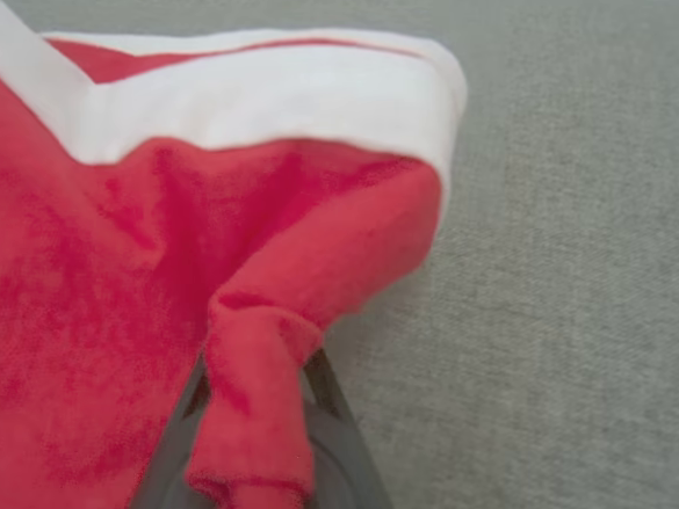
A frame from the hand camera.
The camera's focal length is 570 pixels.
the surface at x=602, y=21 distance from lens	24.1cm
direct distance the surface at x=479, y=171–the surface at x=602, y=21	11.7cm
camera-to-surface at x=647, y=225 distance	15.3cm
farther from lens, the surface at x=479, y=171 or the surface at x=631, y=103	the surface at x=631, y=103
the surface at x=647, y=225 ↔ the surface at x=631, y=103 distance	5.9cm
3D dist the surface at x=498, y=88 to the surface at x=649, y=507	13.8cm
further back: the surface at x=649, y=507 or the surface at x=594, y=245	the surface at x=594, y=245
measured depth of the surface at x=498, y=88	19.9cm
